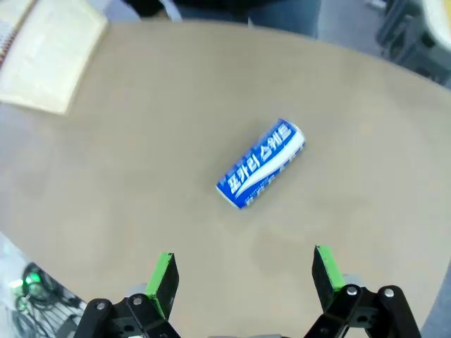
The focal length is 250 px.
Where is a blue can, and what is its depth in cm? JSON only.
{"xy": [254, 172], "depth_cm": 32.5}
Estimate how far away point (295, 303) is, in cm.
33.9
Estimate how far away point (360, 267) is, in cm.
32.6
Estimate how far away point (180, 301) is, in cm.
37.2
